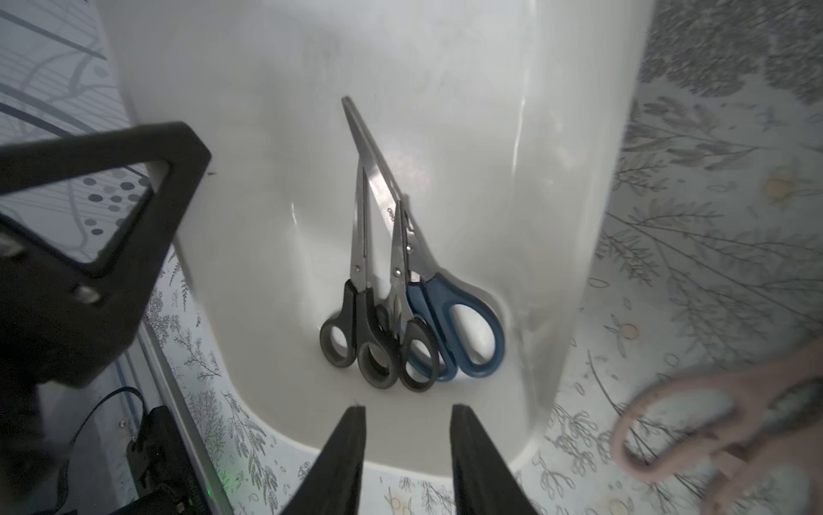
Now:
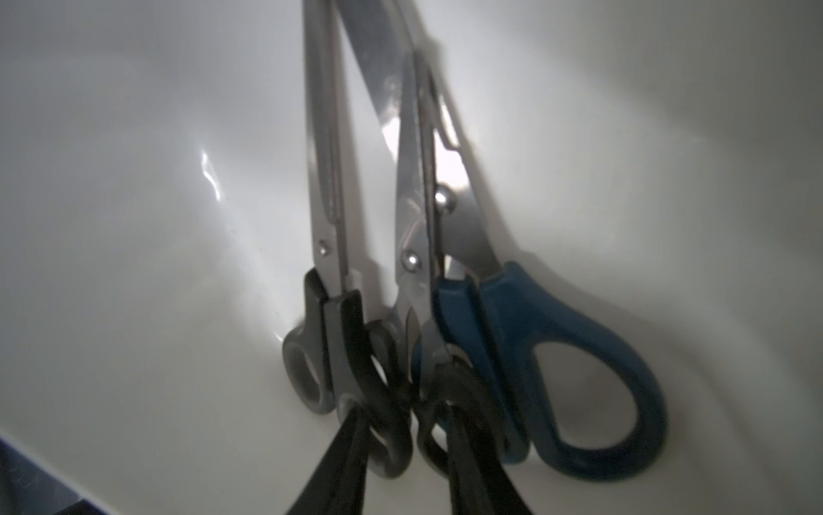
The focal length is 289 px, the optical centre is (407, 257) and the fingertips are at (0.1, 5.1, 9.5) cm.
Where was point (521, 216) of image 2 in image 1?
[439, 254]
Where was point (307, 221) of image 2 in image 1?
[348, 257]
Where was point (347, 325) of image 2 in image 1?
[368, 304]
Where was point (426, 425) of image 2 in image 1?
[403, 357]
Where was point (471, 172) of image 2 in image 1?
[418, 238]
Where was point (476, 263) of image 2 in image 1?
[423, 274]
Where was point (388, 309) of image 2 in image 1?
[383, 299]
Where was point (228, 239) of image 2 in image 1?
[300, 270]
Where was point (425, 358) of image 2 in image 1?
[402, 322]
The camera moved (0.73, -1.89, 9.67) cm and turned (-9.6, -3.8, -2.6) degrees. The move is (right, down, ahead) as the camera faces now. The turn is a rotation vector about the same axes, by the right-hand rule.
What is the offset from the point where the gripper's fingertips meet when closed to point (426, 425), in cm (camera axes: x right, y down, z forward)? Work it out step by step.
Match in image 1: (403, 357)
Lens distortion: small
With the camera's turn undone = (403, 357) rotated by (9.6, 3.8, 2.6) degrees = (419, 306)
Parallax in y = 306 - 425 = -119 px
Pixels from centre = 306 - 257 = 49 px
Depth = (focal length × move down - pixels from centre × move ahead) / parallax = (289 × (-1.89) - 49 × 9.67) / (-119) = (-546.21 - 473.83) / (-119) = -1020.04 / (-119) = 8.6 cm
Right of the camera ≈ 0.6 cm
Down from the camera ≈ 4.6 cm
Offset = (right, down, depth) - fingertips = (0.6, 4.6, 8.6) - (0.1, 5.1, 9.5) = (0.5, -0.5, -0.9) cm
If I closed now, would that point be between the fingertips? yes
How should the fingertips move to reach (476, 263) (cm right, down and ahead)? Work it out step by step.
Match in image 1: (423, 274)
Lens distortion: small, but non-square pixels can throw off triangulation
Depth by eye ≈ 7.8 cm
Right of the camera = (x - centre x) × depth / focal length = (476 - 407) × 7.8 / 289 = 1.9 cm
Down from the camera = (y - centre y) × depth / focal length = (263 - 257) × 7.8 / 289 = 0.2 cm
Offset = (right, down, depth) - fingertips = (1.9, 0.2, 7.8) - (0.1, 5.1, 9.5) = (1.8, -4.9, -1.7) cm
If I closed now, would that point be between the fingertips? no
